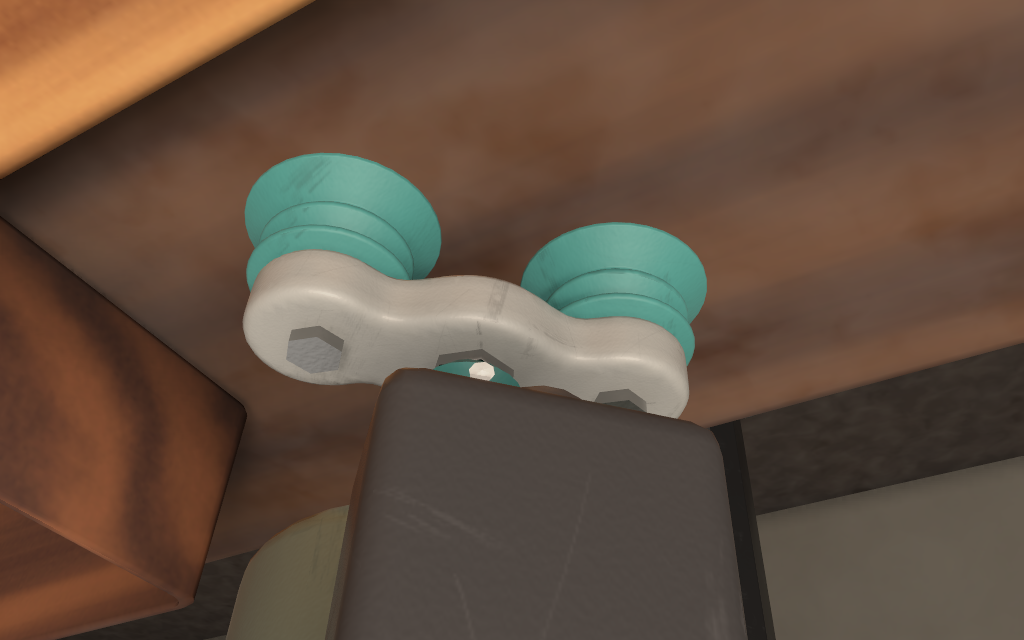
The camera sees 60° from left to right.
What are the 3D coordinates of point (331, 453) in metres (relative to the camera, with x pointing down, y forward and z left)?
(0.049, 0.324, 0.066)

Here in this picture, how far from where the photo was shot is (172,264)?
0.833ft

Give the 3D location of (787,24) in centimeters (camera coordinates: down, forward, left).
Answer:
(-6.4, 19.2, -5.9)

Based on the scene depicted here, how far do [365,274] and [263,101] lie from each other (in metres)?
0.10

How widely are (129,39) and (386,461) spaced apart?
14.1cm

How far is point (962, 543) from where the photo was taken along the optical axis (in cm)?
162.8

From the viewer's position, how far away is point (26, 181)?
233 millimetres

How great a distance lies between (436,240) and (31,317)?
147 mm

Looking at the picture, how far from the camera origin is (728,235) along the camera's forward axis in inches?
9.35

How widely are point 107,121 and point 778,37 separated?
6.26 inches

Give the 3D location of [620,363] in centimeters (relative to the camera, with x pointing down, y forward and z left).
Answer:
(0.7, 13.4, -1.6)

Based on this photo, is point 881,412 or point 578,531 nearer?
point 578,531

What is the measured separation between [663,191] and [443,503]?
0.562 ft

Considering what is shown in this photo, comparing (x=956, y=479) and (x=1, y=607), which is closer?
(x=1, y=607)

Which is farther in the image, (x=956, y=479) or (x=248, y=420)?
(x=956, y=479)

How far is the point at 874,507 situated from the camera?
5.746ft

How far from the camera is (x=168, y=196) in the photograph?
23.5cm

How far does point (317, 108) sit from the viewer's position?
8.36 inches

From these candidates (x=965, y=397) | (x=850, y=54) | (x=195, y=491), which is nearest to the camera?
(x=850, y=54)

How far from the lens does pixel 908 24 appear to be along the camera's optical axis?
0.19 meters

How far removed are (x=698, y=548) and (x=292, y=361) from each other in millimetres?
79

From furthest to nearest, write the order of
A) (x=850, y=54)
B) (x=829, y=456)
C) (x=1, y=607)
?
(x=829, y=456) → (x=1, y=607) → (x=850, y=54)

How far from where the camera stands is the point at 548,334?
0.438 feet
